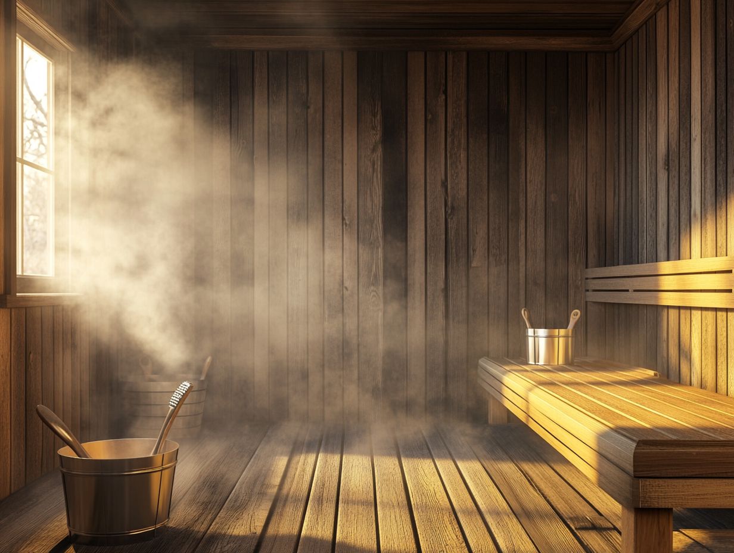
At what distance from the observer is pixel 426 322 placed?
3164 millimetres

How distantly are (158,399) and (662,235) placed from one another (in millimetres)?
2297

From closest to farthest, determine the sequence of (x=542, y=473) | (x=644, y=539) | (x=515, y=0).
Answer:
(x=644, y=539) → (x=542, y=473) → (x=515, y=0)

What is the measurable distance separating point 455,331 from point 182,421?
53.8 inches

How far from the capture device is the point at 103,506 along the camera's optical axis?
5.25ft

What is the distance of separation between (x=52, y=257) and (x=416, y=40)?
6.46 ft

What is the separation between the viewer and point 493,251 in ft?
10.4

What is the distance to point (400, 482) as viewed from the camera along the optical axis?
7.16 ft

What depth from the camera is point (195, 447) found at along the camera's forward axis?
2.68 m

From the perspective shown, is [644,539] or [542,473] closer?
[644,539]

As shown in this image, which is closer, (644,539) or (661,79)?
(644,539)

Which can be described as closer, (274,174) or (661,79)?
(661,79)

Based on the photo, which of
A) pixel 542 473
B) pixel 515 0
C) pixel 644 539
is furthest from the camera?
pixel 515 0

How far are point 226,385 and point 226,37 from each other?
1.73 metres

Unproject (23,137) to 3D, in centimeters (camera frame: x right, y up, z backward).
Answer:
(-122, 49, -224)

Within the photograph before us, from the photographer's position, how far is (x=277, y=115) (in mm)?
3176

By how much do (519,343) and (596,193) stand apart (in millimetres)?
854

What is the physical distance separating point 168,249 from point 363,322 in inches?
40.7

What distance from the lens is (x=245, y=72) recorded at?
3.19 meters

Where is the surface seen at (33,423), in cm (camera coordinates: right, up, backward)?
(-115, -51, -217)

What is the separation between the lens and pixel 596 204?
3.20 m

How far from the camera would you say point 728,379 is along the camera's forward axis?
84.7 inches

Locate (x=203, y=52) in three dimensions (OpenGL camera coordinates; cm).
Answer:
(-83, 113, -319)
